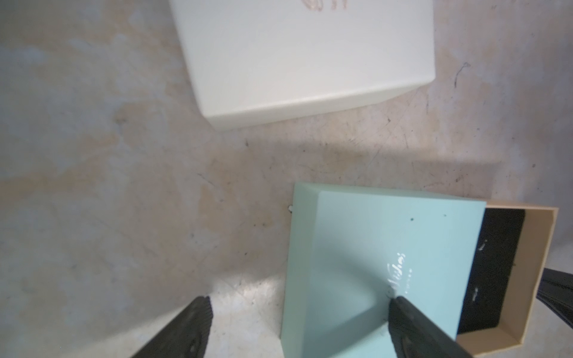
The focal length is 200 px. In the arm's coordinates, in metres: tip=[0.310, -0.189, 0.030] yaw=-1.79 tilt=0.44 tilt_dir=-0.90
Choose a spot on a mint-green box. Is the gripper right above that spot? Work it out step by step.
Mint-green box: at (379, 244)
Spot straight below the gripper: (293, 303)
Error right in the image ≈ 0.031 m
Error up in the image ≈ 0.031 m
Image right, in the arm's axes = (cos(yaw), sin(yaw)) = (cos(-1.79), sin(-1.79)) = (-0.217, -0.976)
Image up, in the arm's axes = (-sin(yaw), cos(yaw)) = (0.976, -0.217)
Move = error right × image right + error up × image up = 0.031 × (-0.217, -0.976) + 0.031 × (0.976, -0.217) = (0.024, -0.037) m
New position = tip + move = (0.310, -0.189) + (0.024, -0.037) = (0.334, -0.226) m
Length of the move = √(0.024² + (-0.037)²) = 0.044 m
Lined up (within 0.02 m)? 0.044 ≥ 0.02, so no
